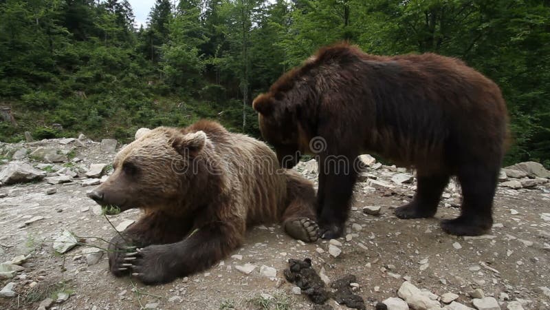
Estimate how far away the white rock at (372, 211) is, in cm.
410.9
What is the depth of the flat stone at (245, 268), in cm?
264.5
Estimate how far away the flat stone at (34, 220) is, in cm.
366.5
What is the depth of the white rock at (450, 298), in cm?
257.8
